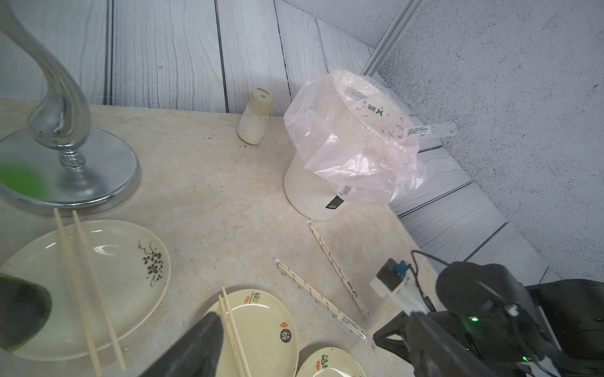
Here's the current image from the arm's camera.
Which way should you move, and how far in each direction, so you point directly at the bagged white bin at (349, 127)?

right: 2.4 inches / up: 1.4 inches

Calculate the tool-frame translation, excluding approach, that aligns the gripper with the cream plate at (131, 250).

left: 9.7 inches / down: 4.0 inches

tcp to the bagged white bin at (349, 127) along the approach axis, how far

10.4 inches

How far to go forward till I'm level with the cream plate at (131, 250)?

6.6 inches

